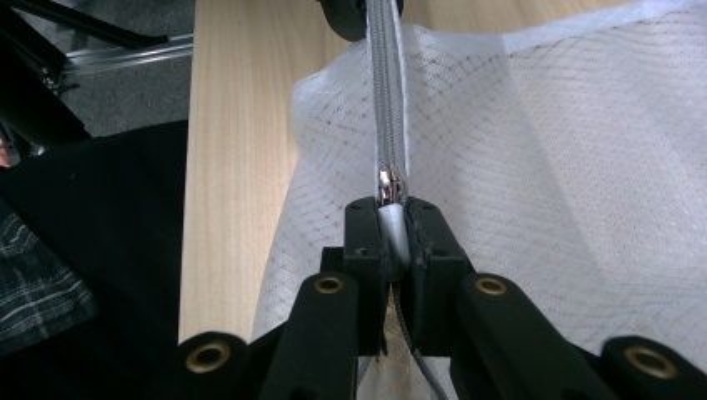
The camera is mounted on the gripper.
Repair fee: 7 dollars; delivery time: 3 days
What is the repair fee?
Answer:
The repair fee is 7 dollars.
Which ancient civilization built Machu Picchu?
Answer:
The Inca civilization built Machu Picchu.
How far is the zipper at (384,92) from where the picture was taken?
Answer:
10.4 centimetres.
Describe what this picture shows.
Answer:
A black gripper works on a grey zipper beside white mesh-patterned fabric on a light wooden table, with someone in dark clothing partly visible at the left.
Would pixel (437,184) be more than 7 centimetres from the camera in this shot?
Answer:
Yep.
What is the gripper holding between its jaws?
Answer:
It is holding the pull tab of a zipper.
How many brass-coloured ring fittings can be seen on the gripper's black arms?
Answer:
There are four brass-coloured rings.
